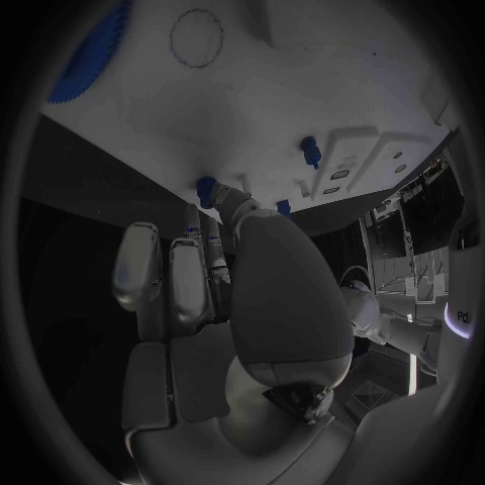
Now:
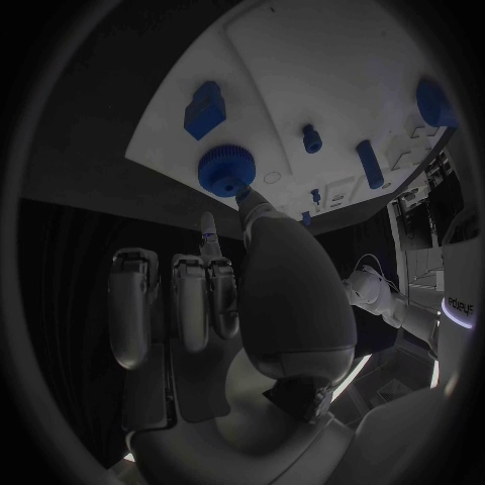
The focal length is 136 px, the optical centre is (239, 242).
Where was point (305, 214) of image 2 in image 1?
[281, 205]
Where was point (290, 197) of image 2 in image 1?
[257, 150]
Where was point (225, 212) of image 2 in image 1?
[133, 184]
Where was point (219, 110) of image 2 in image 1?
moved
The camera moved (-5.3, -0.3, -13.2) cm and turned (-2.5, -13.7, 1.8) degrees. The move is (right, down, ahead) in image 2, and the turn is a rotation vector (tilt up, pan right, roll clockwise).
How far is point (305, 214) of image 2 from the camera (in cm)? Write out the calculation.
Same point in image 1: (281, 205)
Lens distortion: too large to triangulate
Depth by eye ~ 30.3 cm
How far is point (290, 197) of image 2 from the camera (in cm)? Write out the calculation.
Same point in image 1: (257, 150)
Lens distortion: too large to triangulate
Depth by eye ~ 22.6 cm
